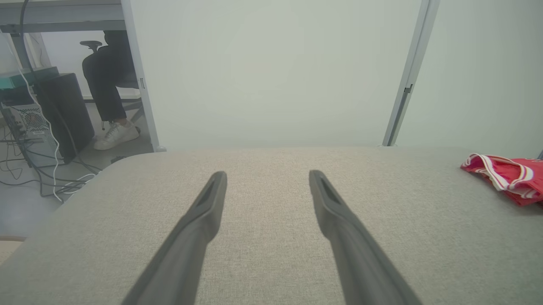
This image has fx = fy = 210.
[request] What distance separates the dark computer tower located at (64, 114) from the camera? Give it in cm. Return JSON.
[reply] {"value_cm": 108.4}
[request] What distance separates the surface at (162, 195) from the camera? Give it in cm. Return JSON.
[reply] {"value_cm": 35.7}
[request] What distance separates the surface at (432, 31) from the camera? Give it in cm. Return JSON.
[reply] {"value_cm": 74.3}
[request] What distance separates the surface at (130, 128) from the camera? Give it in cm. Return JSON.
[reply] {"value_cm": 162.3}
